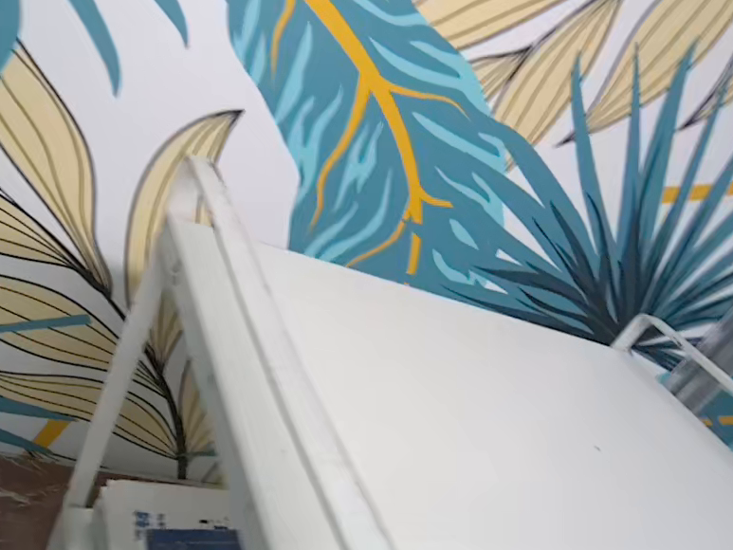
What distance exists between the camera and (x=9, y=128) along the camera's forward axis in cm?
41.1

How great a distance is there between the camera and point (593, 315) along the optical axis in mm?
755

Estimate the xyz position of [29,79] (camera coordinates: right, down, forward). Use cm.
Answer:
(-22.6, -12.5, 40.3)

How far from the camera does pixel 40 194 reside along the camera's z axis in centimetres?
44.1

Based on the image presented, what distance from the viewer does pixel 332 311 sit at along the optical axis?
0.814ft

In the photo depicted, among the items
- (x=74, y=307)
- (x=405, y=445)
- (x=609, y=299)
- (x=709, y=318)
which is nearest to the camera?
(x=405, y=445)

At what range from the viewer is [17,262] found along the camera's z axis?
0.46 meters

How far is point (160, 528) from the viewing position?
0.29 m

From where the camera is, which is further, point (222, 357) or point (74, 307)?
point (74, 307)

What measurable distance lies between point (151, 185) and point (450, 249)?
287mm

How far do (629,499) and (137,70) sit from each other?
14.69 inches

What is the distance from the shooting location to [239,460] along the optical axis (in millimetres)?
151

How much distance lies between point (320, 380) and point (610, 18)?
475 mm

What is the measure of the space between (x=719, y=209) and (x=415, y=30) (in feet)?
1.29

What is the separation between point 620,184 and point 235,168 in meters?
0.37

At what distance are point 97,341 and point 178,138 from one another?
182 mm

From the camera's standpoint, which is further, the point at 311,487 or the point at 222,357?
the point at 222,357

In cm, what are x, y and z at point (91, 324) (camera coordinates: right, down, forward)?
(-23.6, 3.9, 50.9)

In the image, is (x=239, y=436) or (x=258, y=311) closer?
(x=239, y=436)

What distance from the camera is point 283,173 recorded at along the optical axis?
51.9 cm

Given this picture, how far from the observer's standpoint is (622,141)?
64.5 cm

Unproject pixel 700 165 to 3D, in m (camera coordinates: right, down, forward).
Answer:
(0.294, -0.089, 0.697)

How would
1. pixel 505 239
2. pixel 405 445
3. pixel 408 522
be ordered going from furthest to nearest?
pixel 505 239 → pixel 405 445 → pixel 408 522
